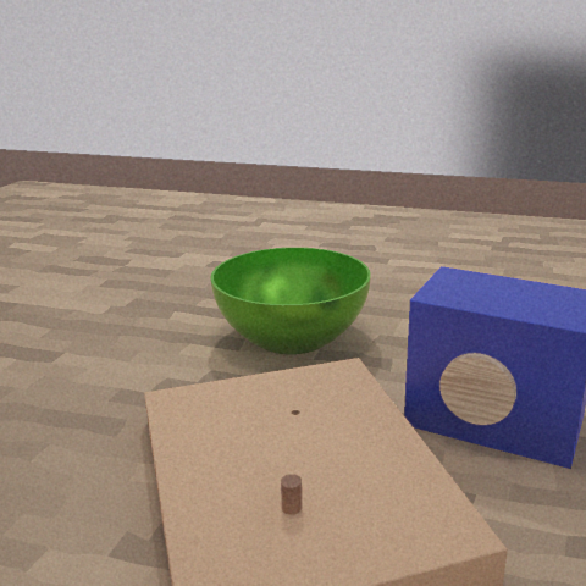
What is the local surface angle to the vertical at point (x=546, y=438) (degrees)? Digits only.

0

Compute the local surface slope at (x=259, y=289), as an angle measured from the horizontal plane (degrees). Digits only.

58

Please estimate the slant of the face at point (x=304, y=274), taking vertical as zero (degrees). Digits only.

22

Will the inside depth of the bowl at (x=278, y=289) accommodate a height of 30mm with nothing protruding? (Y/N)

Y.

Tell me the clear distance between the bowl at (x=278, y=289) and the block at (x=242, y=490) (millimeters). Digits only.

31

